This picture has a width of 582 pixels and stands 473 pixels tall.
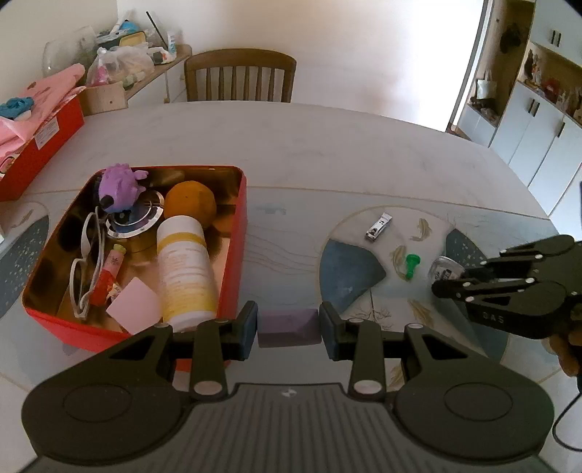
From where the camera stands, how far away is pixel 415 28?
0.815m

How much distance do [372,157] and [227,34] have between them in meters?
0.936

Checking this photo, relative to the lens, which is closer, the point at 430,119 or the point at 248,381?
the point at 248,381

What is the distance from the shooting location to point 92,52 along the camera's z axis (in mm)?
533

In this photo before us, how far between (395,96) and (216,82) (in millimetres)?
822

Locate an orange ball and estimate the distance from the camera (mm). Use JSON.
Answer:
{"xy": [190, 205], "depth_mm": 233}

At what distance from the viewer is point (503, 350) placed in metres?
0.211

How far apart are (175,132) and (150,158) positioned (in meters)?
0.088

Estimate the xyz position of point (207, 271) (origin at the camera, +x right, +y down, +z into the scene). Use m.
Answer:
(-0.062, 0.022, 0.202)

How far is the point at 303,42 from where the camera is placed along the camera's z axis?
91.1 cm

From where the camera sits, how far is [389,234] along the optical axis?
1.012 ft

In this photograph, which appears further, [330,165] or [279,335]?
[330,165]

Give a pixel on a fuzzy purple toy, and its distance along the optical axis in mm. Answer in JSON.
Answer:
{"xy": [118, 187], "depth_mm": 220}

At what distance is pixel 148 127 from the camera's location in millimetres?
444

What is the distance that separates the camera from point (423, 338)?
0.084 meters

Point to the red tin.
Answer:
(238,255)

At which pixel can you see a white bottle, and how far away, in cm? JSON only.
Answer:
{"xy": [186, 269], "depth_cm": 19.0}

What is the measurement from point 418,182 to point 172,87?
879mm

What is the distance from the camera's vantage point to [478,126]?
7.044ft

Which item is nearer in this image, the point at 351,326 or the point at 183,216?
the point at 351,326

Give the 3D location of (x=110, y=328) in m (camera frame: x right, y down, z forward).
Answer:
(-0.159, 0.077, 0.197)
